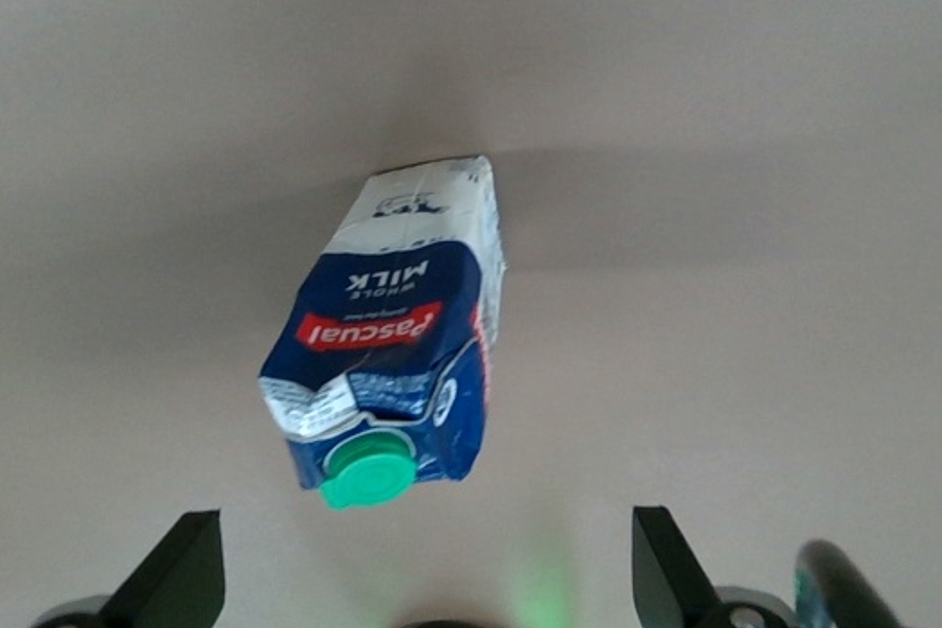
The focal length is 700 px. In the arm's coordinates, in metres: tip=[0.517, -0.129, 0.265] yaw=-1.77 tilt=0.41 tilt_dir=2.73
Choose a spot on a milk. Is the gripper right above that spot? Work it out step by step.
Milk: at (396, 346)
Where the gripper would land: (490, 136)
Offset right in the image: about -0.024 m
Offset up in the image: about -0.015 m
Image right, in the arm's axes = (cos(yaw), sin(yaw)) = (cos(-1.77), sin(-1.77)) = (-0.198, -0.980)
Image up, in the arm's axes = (-sin(yaw), cos(yaw)) = (0.980, -0.198)
Move = offset right * image right + offset up * image up = -0.024 * (-0.198, -0.980) + (-0.015) * (0.980, -0.198) = (-0.010, 0.026) m
Goal = tip + move = (0.517, -0.129) + (-0.010, 0.026) = (0.507, -0.103) m
Distance to move = sqrt((-0.010)^2 + 0.026^2) = 0.028 m
Lined up (within 0.02 m)? 0.028 >= 0.02, so no
